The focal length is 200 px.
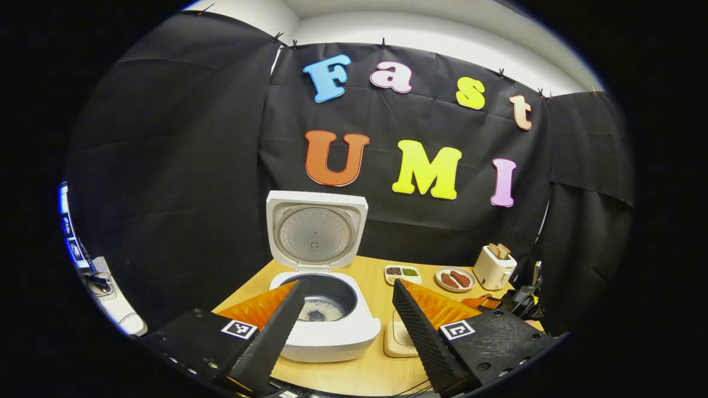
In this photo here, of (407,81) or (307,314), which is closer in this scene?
(307,314)

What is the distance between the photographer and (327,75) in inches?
35.77

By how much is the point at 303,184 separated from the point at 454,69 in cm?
122.3

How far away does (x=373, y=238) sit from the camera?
1.003 meters

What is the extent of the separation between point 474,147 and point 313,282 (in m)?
1.047

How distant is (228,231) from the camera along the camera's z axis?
845mm

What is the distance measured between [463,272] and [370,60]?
4.692 ft

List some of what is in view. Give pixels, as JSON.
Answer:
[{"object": "table", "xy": [357, 372]}]

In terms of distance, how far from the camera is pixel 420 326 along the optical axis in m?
0.080

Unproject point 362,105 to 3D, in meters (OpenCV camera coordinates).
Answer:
(0.046, -0.575, 0.931)

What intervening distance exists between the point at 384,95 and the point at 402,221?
0.786m

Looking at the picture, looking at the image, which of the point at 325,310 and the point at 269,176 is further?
the point at 269,176

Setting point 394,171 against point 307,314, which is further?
point 394,171

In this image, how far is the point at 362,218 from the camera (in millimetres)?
491

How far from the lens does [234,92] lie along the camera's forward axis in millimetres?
691

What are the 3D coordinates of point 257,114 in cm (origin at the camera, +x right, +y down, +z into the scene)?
(-54.5, -53.8, 88.7)

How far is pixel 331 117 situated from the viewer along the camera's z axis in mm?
956

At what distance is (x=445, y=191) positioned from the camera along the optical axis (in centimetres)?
94.6
